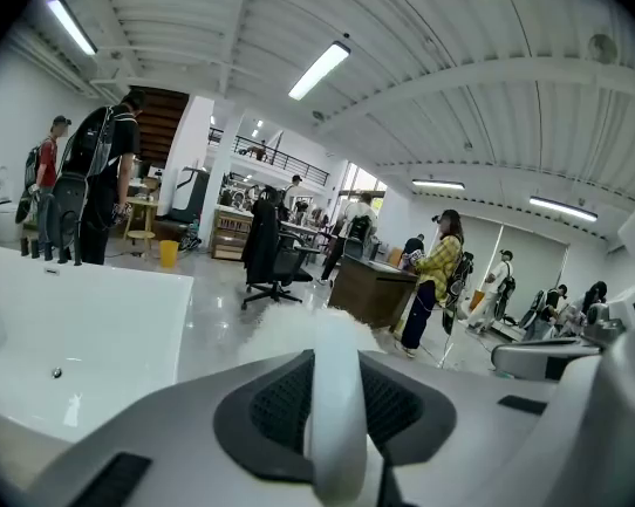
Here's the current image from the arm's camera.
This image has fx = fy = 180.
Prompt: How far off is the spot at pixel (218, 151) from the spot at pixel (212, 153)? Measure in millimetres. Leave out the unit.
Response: 4993

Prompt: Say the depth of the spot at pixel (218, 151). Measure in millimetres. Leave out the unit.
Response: 2627

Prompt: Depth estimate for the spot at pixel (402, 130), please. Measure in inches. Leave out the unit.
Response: 95.2

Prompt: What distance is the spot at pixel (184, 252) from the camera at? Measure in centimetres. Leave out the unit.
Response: 242.3

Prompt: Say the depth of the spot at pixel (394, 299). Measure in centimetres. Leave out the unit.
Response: 160.4

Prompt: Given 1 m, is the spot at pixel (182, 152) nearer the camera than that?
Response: no

